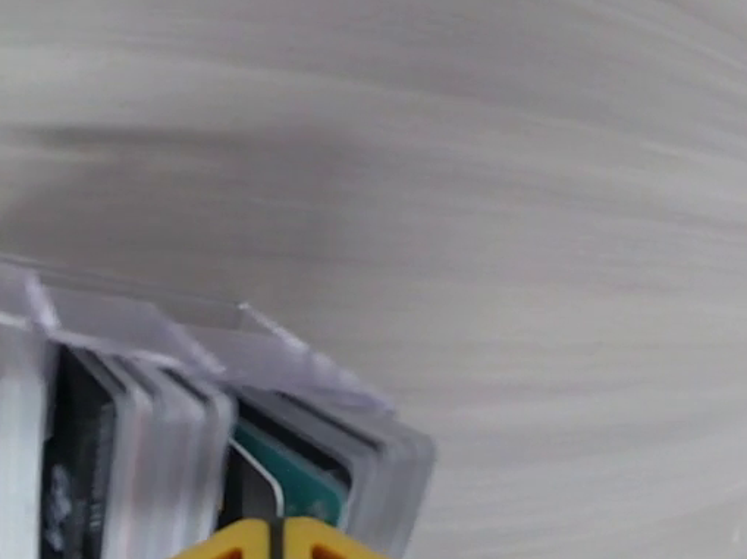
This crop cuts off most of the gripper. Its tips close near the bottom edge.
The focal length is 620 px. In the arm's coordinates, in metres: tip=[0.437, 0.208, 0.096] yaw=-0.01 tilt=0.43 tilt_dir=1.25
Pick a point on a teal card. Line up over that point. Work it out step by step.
Teal card: pixel (297, 476)
Going straight down, the gripper lands at: (252, 398)
Gap right in the picture ≈ 0.001 m
Gap up in the picture ≈ 0.010 m (as if seen from straight overhead; perspective puts the point's pixel below the landing spot)
Picture right, in the arm's axes = (cos(yaw), sin(yaw)) = (cos(-0.01), sin(-0.01)) = (1.000, -0.010)
Picture up, in the arm's axes = (-sin(yaw), cos(yaw)) = (0.010, 1.000)
Move = gap right * picture right + gap up * picture up = 0.001 * (1.000, -0.010) + 0.010 * (0.010, 1.000) = (0.001, 0.010) m
Goal = tip + move = (0.437, 0.208) + (0.001, 0.010) = (0.438, 0.218) m
Distance to move = sqrt(0.001^2 + 0.010^2) = 0.010 m
Lined up before the move (within 0.02 m)? 0.010 < 0.02, so yes
